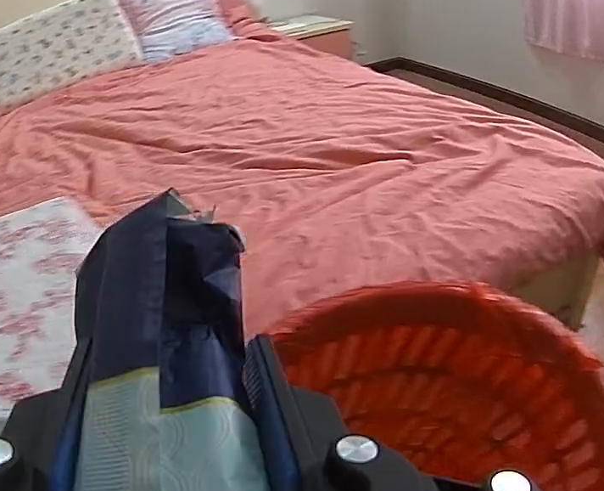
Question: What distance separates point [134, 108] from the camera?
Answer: 1594 millimeters

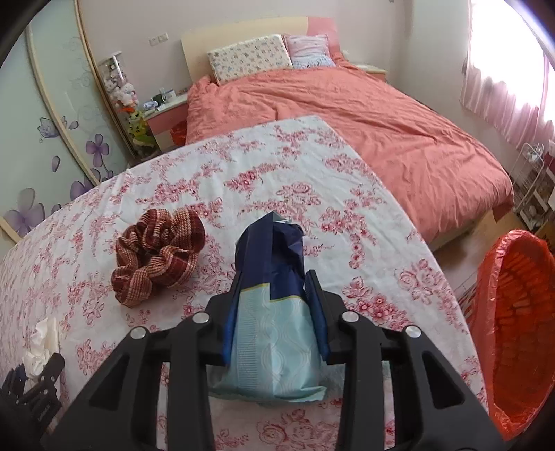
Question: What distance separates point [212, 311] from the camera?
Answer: 82 millimeters

